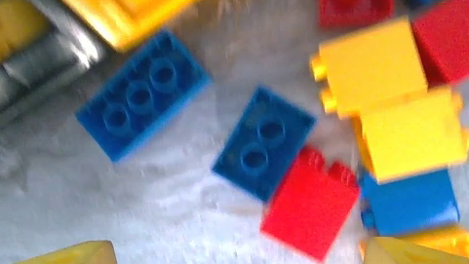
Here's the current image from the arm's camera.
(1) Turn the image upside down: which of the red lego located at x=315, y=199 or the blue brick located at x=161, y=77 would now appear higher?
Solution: The red lego
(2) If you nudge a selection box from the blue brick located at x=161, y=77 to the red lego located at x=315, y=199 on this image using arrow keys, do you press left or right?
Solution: Right
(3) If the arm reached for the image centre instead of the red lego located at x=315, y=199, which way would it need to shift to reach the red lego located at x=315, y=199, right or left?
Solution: Right
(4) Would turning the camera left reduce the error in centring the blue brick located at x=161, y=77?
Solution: Yes
